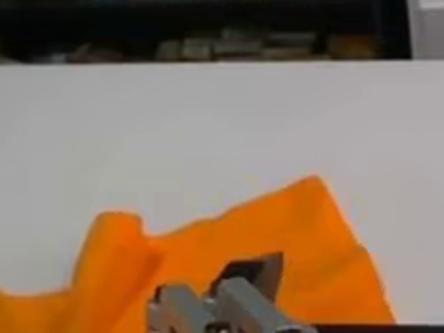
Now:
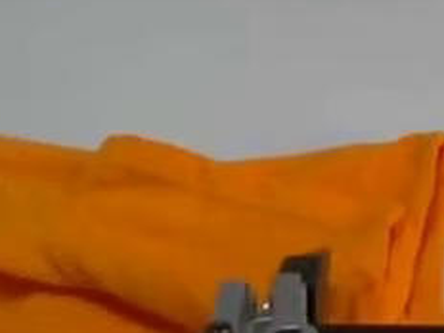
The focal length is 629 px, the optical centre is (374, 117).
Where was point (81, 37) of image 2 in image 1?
out of view
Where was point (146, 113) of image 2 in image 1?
out of view
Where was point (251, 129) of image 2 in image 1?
out of view
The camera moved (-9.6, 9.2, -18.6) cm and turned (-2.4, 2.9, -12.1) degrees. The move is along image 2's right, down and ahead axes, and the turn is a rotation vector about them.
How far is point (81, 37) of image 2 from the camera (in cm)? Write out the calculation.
In image 1: out of view, so can't triangulate
Depth ≈ 44.8 cm
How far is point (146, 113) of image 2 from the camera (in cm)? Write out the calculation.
In image 1: out of view, so can't triangulate
Depth ≈ 37.7 cm
